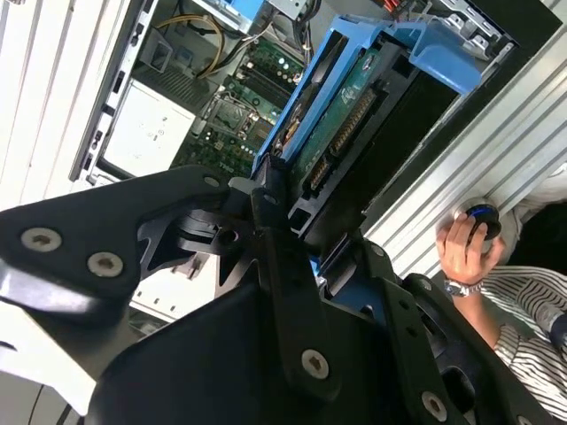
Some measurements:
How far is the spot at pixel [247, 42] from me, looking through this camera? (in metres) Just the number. 0.482
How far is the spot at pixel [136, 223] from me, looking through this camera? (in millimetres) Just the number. 80
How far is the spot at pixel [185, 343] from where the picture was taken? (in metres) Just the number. 0.064
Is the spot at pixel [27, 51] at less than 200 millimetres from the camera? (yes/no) no
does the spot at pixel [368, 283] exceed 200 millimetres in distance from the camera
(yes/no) no
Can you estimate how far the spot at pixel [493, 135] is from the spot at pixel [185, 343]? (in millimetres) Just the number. 637
